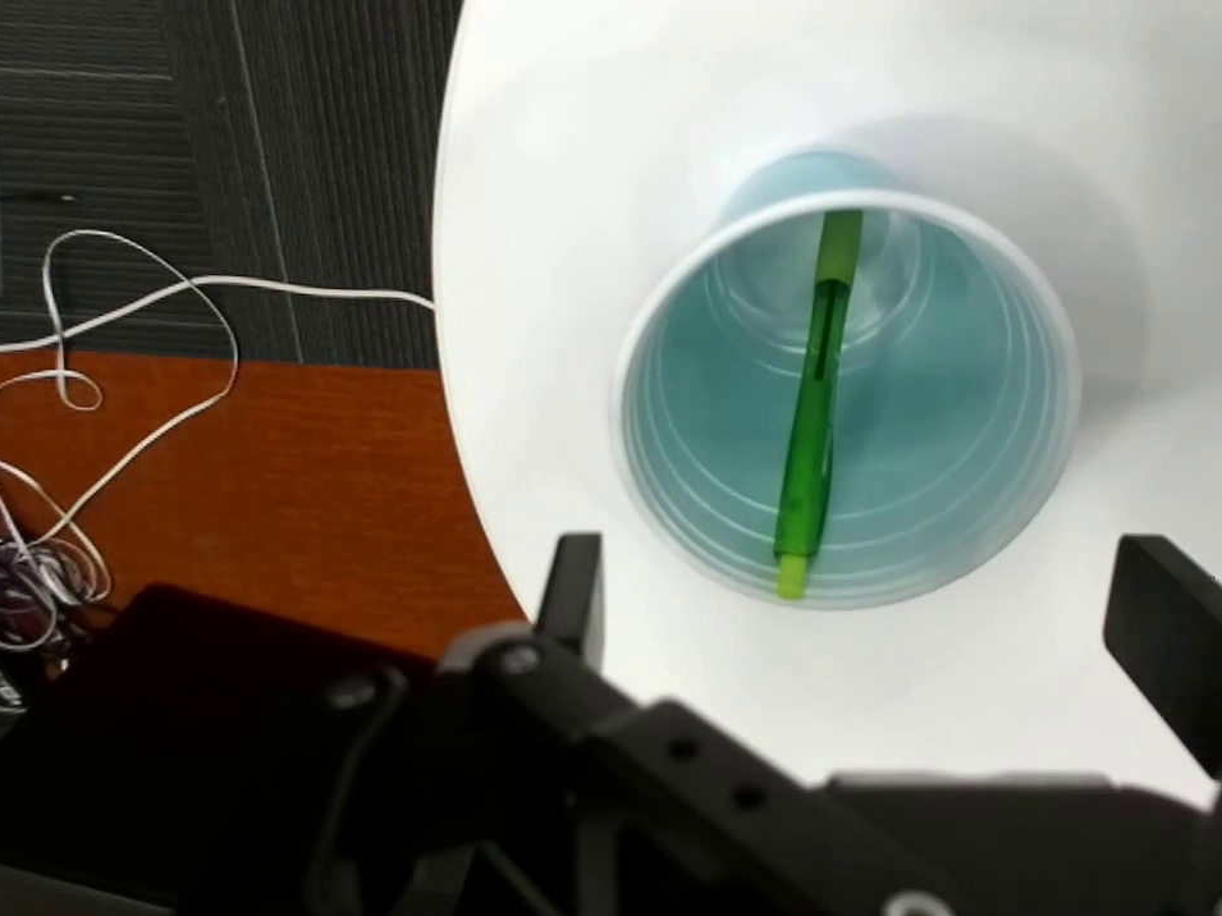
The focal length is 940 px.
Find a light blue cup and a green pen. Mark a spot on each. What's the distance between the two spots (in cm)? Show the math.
Light blue cup: at (956, 411), depth ~ 24.0 cm
Green pen: at (808, 468), depth ~ 22.5 cm
Difference in the image plane ~ 4.3 cm
Depth difference = 24.0 - 22.5 = 1.5 cm
Distance = sqrt(difference in the image plane**2 + depth difference**2) = sqrt(4.3**2 + 1.5**2) = 4.6 cm
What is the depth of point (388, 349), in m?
1.06
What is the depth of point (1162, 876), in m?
0.08
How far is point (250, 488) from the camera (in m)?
1.18
